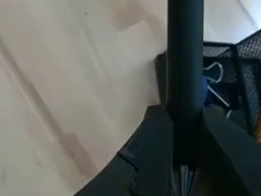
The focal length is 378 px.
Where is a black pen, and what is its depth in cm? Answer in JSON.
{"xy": [186, 118], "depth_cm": 10.7}
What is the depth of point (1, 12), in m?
0.26
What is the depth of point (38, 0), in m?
0.28
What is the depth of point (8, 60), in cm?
25.3
